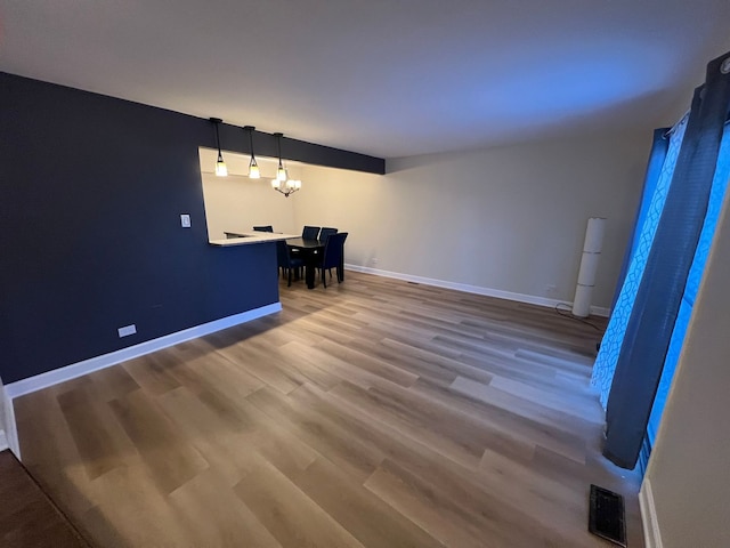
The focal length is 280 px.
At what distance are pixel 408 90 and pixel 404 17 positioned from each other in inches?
34.6

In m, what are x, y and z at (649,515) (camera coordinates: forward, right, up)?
(1.27, 1.30, -1.10)

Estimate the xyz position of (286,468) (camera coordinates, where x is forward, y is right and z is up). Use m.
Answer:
(1.57, -0.44, -1.10)

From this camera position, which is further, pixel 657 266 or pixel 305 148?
pixel 305 148

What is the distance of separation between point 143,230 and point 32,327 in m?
1.07

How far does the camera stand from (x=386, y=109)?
8.33ft

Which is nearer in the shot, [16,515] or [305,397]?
[16,515]

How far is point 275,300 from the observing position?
3959 mm

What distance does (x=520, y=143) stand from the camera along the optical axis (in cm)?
394

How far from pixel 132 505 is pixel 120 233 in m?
2.17

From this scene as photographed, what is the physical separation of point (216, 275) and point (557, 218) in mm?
4585

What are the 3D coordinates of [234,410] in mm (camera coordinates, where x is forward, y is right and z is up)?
(2016, -951, -992)

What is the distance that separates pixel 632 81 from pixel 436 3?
170 cm

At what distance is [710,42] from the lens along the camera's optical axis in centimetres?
141

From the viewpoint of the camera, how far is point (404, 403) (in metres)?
2.11

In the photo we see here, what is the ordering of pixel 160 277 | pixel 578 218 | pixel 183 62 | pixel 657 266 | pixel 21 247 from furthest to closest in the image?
pixel 578 218 > pixel 160 277 > pixel 21 247 > pixel 183 62 > pixel 657 266

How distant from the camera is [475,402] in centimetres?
212

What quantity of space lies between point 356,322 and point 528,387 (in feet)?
6.50

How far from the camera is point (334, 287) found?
5.16 metres

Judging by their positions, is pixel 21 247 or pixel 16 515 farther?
pixel 21 247

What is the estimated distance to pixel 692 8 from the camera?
118cm

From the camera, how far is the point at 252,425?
1.89m

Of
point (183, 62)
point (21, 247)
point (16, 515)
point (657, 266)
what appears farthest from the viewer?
point (21, 247)
